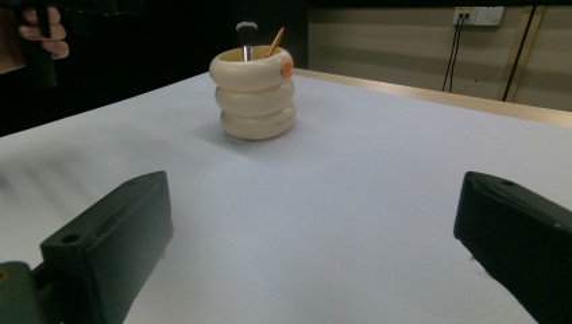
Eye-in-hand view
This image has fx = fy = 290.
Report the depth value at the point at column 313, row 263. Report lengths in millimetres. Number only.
210
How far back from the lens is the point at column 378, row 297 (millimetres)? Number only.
184
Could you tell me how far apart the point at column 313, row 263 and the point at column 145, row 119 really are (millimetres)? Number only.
385
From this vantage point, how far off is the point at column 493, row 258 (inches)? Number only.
2.8
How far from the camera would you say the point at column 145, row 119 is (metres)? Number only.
0.470
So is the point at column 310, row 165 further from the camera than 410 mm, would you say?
No.
